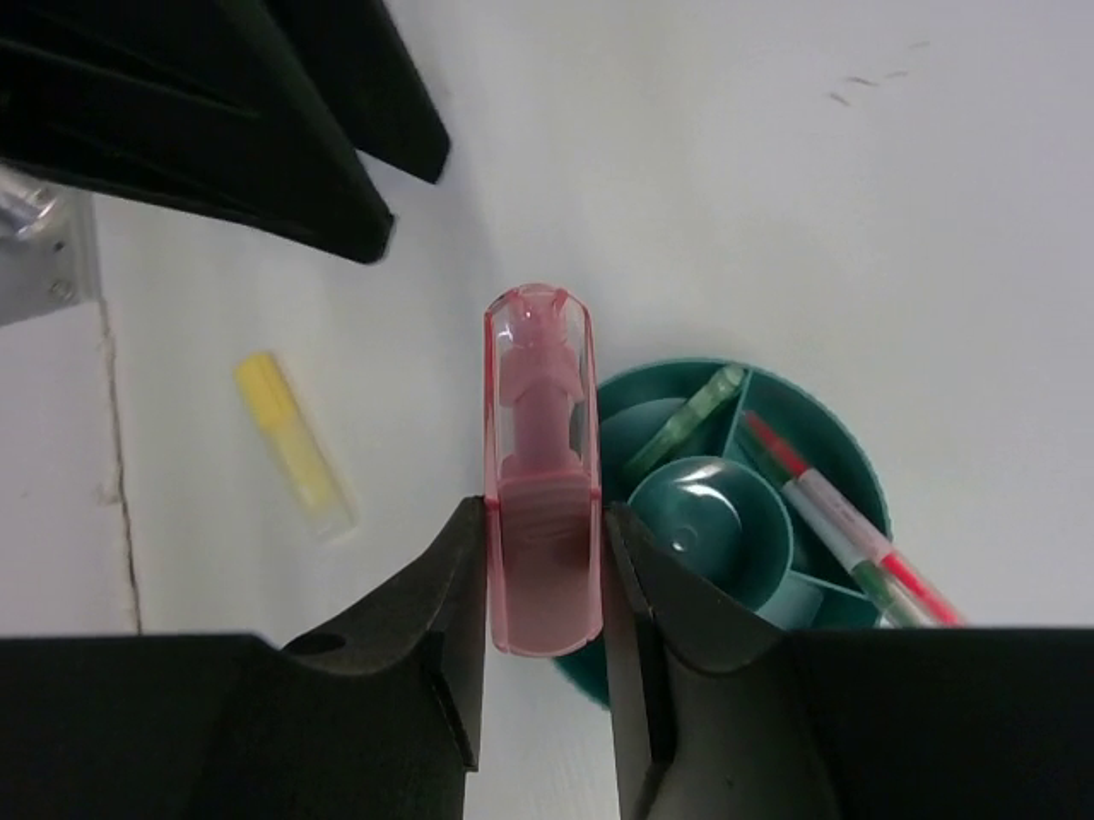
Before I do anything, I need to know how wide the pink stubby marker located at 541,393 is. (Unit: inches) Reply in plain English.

Close to 0.9 in.

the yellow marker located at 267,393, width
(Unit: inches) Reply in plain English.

I'd estimate 0.9 in.

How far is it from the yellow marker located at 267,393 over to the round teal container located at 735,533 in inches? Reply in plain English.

It comes to 10.8 in.

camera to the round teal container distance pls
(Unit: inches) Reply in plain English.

It's 10.3 in away.

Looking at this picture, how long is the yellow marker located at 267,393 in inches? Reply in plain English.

4.7 in.

